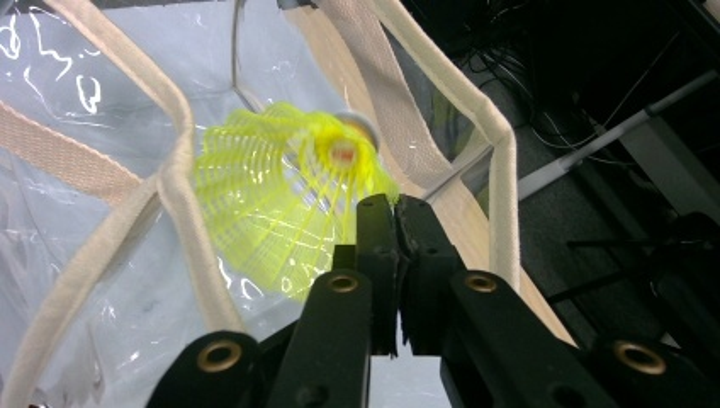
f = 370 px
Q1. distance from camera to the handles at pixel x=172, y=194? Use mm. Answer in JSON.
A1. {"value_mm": 96}

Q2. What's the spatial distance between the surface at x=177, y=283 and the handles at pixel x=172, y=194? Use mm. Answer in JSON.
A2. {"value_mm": 186}

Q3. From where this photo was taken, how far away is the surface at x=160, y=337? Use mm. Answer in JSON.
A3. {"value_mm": 239}

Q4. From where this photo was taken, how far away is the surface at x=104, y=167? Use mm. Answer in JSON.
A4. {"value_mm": 130}

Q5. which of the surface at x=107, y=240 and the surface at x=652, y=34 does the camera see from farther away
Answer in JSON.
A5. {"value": "surface at x=652, y=34"}

